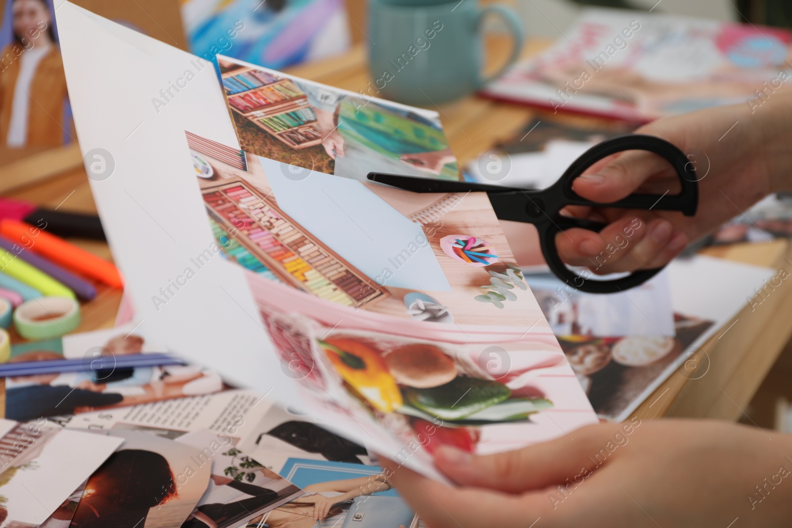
**Question:** Would a ruler show the scissors as wider than 12 centimetres? (yes/no)
**Answer:** no

**Question:** Looking at this photo, what's the depth of the scissors? (in centimeters) No need to be exact. Don't use digits.
**Answer:** fifty-three centimetres

**Question:** I'd like the real length of the scissors, please. (in centimeters) No need to be exact. Don't use digits.
**Answer:** nineteen centimetres

